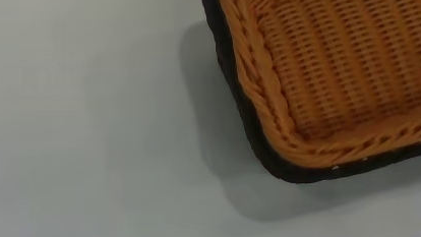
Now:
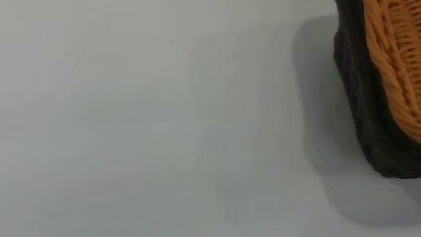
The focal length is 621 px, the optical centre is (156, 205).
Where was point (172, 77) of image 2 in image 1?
[71, 102]
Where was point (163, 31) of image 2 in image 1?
[55, 55]
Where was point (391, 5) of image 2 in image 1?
[260, 16]
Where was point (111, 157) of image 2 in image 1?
[23, 190]
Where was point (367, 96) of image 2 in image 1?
[247, 117]
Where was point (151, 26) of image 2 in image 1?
[42, 52]
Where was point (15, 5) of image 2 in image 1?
out of view
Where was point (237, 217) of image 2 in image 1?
[150, 231]
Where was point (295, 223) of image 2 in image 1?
[202, 228]
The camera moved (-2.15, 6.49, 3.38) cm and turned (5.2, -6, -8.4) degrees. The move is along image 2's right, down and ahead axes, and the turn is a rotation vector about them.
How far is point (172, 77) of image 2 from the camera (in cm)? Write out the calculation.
In image 1: (71, 102)
Lens distortion: small
Corrected for the turn = (71, 102) rotated by (-5.2, 6, 8.4) degrees = (148, 153)
Parallax in y = 153 − 77 = 76 px
Pixels from centre = 153 − 205 = -52 px
Depth = (focal length × move down − pixels from centre × move ahead) ÷ parallax = (621 × 6.49 − (-52) × 3.38) ÷ 76 = (4030.29 − (-175.76)) ÷ 76 = 4206.05 ÷ 76 = 55.3 cm
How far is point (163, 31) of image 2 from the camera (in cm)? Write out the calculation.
In image 1: (55, 55)
Lens distortion: small
Corrected for the turn = (55, 55) rotated by (-5.2, 6, 8.4) degrees = (140, 107)
Parallax in y = 107 − 31 = 76 px
Pixels from centre = 107 − 205 = -98 px
Depth = (focal length × move down − pixels from centre × move ahead) ÷ parallax = (621 × 6.49 − (-98) × 3.38) ÷ 76 = (4030.29 − (-331.24)) ÷ 76 = 4361.53 ÷ 76 = 57.4 cm
